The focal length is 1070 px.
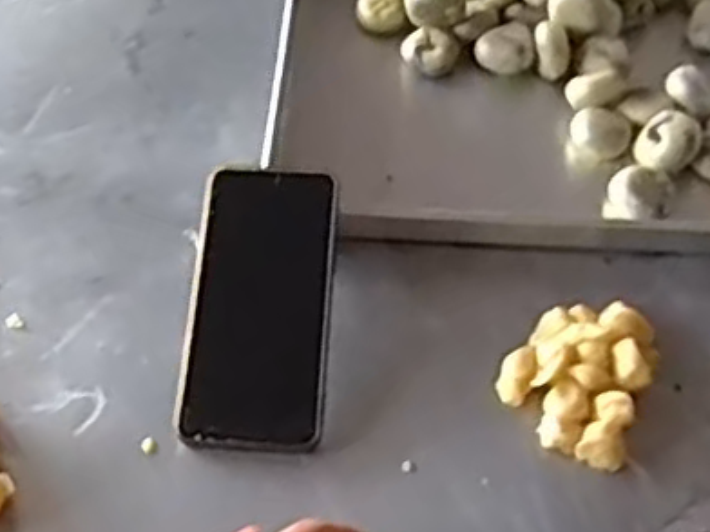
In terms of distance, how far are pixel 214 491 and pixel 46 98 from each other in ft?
1.088

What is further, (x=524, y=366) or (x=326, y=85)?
(x=326, y=85)

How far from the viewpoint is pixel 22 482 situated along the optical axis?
21.47 inches

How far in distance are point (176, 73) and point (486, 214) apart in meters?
0.254

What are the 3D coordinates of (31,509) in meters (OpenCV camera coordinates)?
(-0.162, 0.122, 0.536)

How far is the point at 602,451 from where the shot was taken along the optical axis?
0.555 m

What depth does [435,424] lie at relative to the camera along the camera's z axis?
1.880ft

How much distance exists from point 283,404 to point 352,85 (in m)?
0.278

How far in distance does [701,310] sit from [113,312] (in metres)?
0.341

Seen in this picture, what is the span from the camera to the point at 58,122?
0.724 m

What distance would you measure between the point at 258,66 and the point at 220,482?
333mm

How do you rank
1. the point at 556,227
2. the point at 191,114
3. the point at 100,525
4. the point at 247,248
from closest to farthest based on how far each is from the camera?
the point at 100,525, the point at 247,248, the point at 556,227, the point at 191,114

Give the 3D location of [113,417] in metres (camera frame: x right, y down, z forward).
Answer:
(-0.131, 0.081, 0.577)

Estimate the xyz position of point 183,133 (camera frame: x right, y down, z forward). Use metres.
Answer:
(-0.116, -0.090, 0.719)

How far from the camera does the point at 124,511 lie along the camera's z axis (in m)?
0.540

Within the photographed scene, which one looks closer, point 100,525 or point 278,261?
point 100,525

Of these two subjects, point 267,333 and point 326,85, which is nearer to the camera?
point 267,333

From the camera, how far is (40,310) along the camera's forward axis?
2.048 feet

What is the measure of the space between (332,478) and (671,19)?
0.482 metres

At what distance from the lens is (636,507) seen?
546 millimetres

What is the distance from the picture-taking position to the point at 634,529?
1.758ft

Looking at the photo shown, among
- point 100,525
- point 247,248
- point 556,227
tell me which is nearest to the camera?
point 100,525

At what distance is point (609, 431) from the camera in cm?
55.6
